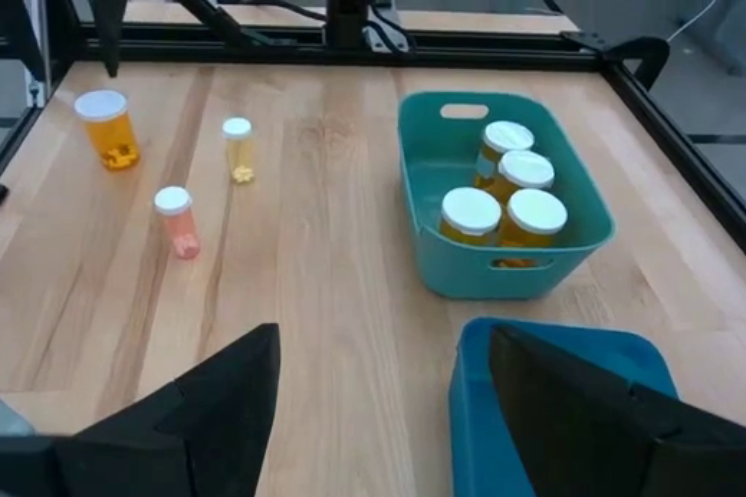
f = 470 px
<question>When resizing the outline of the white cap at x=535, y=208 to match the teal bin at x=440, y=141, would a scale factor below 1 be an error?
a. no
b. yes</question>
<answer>b</answer>
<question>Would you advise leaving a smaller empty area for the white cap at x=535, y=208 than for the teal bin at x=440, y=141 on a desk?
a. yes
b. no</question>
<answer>a</answer>
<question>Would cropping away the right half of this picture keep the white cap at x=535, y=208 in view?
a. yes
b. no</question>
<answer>b</answer>
